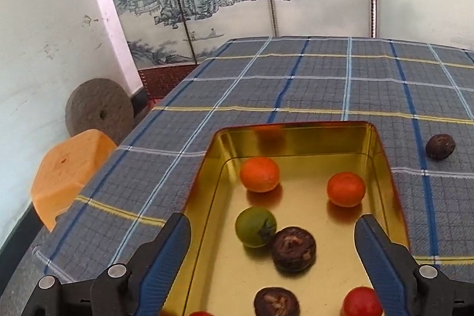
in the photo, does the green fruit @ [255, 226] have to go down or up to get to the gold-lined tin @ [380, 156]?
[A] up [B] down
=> A
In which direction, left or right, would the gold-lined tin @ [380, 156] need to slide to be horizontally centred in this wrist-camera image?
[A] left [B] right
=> A
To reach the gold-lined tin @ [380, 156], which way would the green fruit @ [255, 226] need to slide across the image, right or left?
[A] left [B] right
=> B
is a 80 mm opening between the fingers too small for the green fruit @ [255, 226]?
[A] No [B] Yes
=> A
